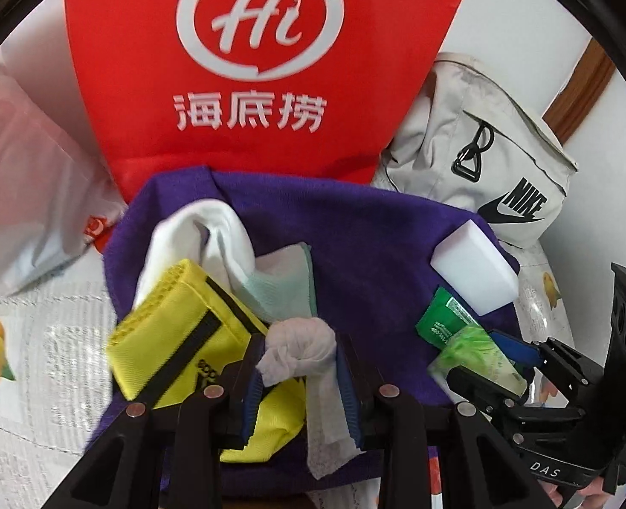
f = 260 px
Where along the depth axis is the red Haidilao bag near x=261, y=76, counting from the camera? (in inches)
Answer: The camera is 4.9 in from the red Haidilao bag near x=261, y=76.
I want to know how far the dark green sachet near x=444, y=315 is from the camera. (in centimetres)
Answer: Roughly 20.1 cm from the viewpoint.
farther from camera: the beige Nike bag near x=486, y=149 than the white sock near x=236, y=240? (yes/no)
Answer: Yes.
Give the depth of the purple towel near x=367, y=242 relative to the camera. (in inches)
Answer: About 8.7 in.
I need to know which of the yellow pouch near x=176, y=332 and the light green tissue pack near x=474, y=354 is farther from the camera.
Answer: The light green tissue pack is the farther one.
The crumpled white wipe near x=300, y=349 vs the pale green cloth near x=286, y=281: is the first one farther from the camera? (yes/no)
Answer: No.
